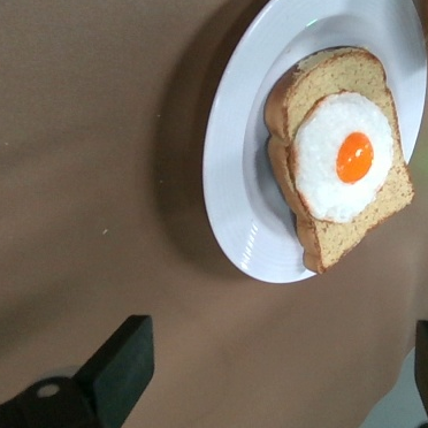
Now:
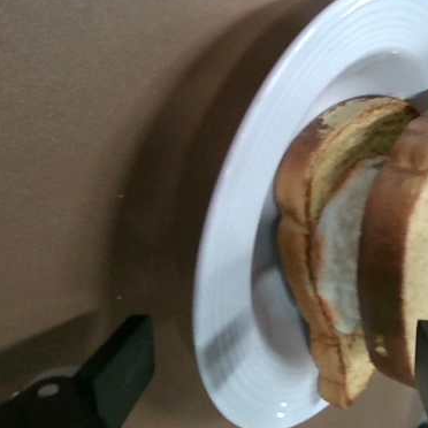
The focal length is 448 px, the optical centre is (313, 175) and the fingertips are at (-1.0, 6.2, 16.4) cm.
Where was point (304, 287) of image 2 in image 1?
[287, 184]
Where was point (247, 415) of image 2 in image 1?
[251, 266]
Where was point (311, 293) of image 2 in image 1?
[292, 189]
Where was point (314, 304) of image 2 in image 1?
[295, 197]
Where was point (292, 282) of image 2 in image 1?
[280, 181]
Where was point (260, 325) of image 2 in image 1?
[254, 205]
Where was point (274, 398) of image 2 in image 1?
[269, 260]
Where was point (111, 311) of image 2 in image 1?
[155, 190]
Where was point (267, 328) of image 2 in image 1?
[260, 209]
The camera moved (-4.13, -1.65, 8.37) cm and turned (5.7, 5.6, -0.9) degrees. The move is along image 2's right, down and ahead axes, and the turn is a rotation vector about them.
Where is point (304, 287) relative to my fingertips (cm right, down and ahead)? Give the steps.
In image 1: (287, 184)
Lens distortion: small
Without the rotation = (287, 184) rotated by (-5.7, -5.6, 0.9) degrees = (242, 228)
Parallax in x = 242 - 304 = -62 px
Pixels from centre = 242 - 313 = -71 px
Depth = (focal length × move right - pixels from centre × move ahead) / parallax = (448 × (-4.13) - (-71) × 8.37) / (-62) = (-1850.24 - (-594.27)) / (-62) = -1255.97 / (-62) = 20.3 cm
Right of the camera = (x - centre x) × depth / focal length = (304 - 313) × 20.3 / 448 = -0.4 cm
Down from the camera = (y - centre y) × depth / focal length = (287 - 175) × 20.3 / 448 = 5.1 cm
Offset = (right, down, depth) - fingertips = (-0.4, 5.1, 20.3) - (-1.0, 6.2, 16.4) = (0.6, -1.1, 3.9) cm
Between the fingers? no
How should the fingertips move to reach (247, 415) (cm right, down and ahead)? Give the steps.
In image 1: (251, 266)
Lens distortion: small
Without the rotation = (251, 266) rotated by (-5.7, -5.6, 0.9) degrees = (201, 314)
Parallax in y = 314 - 415 = -101 px
Pixels from centre = 314 - 175 = 139 px
Depth = (focal length × move down - pixels from centre × move ahead) / parallax = (448 × (-1.65) - 139 × 8.37) / (-101) = (-739.2 - 1163.43) / (-101) = -1902.63 / (-101) = 18.8 cm
Right of the camera = (x - centre x) × depth / focal length = (247 - 313) × 18.8 / 448 = -2.8 cm
Down from the camera = (y - centre y) × depth / focal length = (415 - 175) × 18.8 / 448 = 10.1 cm
Offset = (right, down, depth) - fingertips = (-2.8, 10.1, 18.8) - (-1.0, 6.2, 16.4) = (-1.8, 3.9, 2.4) cm
Between the fingers? no
